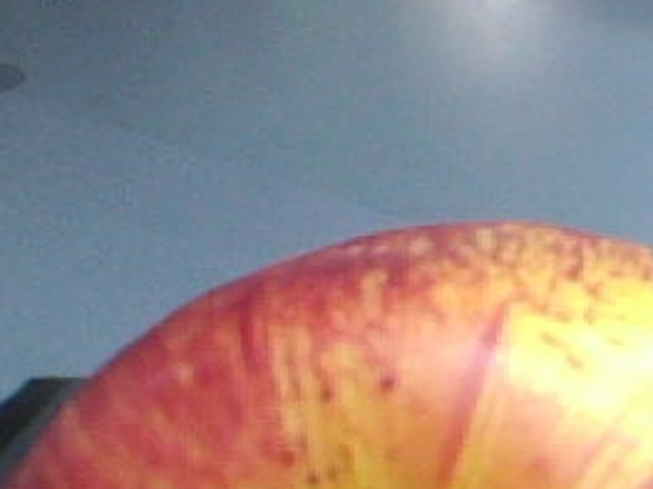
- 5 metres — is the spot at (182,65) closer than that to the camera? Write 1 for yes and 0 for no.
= 1
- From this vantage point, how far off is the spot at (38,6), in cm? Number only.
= 300.8
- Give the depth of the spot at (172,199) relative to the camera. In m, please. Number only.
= 2.250
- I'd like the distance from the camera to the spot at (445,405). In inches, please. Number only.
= 3.5
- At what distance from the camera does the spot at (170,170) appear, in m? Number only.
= 2.336
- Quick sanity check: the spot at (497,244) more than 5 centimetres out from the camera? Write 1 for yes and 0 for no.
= 1
